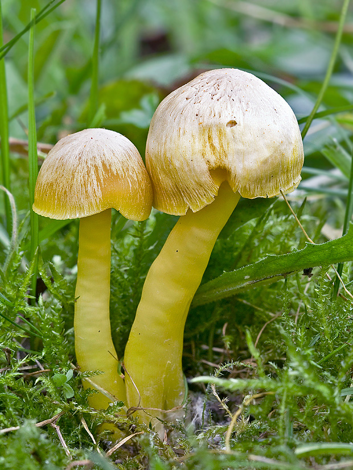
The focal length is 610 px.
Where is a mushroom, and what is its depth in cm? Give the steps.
Position in the image: (204, 194)
Endpoints: (141, 415), (243, 71)
Apparent span = √((243 − 141)² + (415 − 71)²) = 359 px
Real span ≈ 8.0 cm
Distance = focal length × real span ÷ apparent span = 610 × 8.0 ÷ 359 = 13.6 cm
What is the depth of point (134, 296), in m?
0.171
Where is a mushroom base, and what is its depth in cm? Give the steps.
Position in the image: (170, 310)
Endpoints: (141, 417), (225, 182)
Apparent span = √((225 − 141)² + (417 − 182)²) = 250 px
Real span ≈ 6.0 cm
Distance = focal length × real span ÷ apparent span = 610 × 6.0 ÷ 250 = 14.6 cm
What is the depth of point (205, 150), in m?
0.130
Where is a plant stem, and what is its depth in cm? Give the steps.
Position in the image: (32, 153)
Endpoints: (32, 8), (35, 296)
Apparent span = √((35 − 32)² + (296 − 8)²) = 288 px
Real span ≈ 7.3 cm
Distance = focal length × real span ÷ apparent span = 610 × 7.3 ÷ 288 = 15.5 cm
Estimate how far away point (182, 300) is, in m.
0.146
